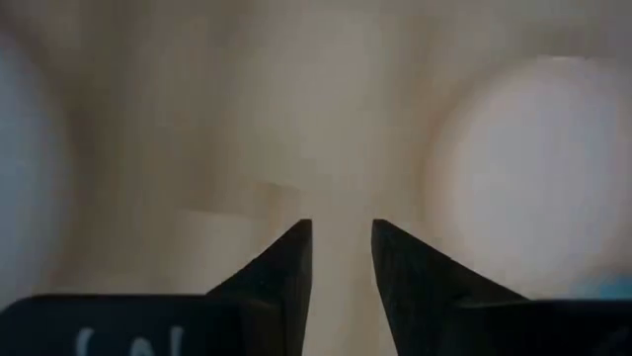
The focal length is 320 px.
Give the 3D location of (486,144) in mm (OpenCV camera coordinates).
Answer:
(128, -27, 242)

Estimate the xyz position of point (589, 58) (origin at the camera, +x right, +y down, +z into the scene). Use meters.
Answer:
(0.214, -0.096, 0.249)

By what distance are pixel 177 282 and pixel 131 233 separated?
1.69 inches

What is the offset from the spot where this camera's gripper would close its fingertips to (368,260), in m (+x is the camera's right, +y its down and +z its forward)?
(0.027, 0.040, 0.126)

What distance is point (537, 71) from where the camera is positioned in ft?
0.80

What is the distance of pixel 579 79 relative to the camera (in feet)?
0.82

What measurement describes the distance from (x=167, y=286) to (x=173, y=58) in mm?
146

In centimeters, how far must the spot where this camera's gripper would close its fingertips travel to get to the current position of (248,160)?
12.1

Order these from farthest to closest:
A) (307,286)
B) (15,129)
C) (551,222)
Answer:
(551,222) > (15,129) > (307,286)

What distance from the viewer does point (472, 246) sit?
250mm

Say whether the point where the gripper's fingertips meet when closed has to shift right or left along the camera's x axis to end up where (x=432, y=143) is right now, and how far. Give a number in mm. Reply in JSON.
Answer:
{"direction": "right", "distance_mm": 73}

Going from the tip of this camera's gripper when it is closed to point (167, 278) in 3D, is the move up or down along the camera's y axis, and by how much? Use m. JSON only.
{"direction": "down", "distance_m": 0.045}

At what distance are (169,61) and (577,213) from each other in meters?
0.33

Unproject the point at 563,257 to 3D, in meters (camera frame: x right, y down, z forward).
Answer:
(0.207, 0.065, 0.267)

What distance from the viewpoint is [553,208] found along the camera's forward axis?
0.853ft

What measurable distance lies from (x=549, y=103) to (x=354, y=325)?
0.23 metres

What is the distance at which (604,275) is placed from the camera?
277 mm

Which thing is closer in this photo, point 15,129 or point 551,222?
point 15,129

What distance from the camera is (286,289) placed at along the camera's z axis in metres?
0.06

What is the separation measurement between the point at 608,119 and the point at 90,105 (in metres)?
0.38

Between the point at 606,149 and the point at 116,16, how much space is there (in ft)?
1.23

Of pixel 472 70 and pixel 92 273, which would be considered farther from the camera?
pixel 472 70

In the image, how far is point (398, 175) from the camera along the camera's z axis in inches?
9.13

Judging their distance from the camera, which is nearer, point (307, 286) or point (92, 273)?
point (307, 286)

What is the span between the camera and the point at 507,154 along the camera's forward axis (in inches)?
9.69

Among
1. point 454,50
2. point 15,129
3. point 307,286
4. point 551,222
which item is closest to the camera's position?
point 307,286

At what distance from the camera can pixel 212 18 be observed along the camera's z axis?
19.7 cm
